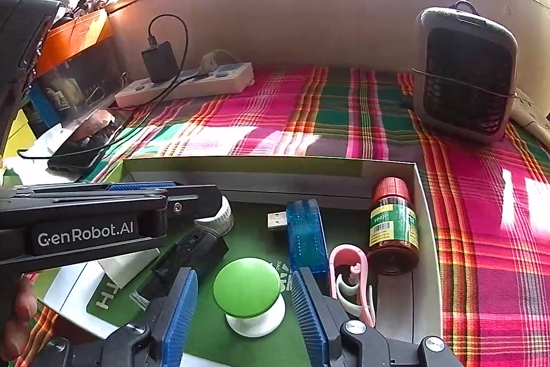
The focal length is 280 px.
Prompt: If objects are stored in an array ordered by image column, with index 0 at the left, which gets index 0: the pink clip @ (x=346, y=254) or the green knob?
Response: the green knob

Prompt: If you edit the photo so the green knob and the pink clip trade places, would the green knob then be on the left or right of the pink clip?
Response: right

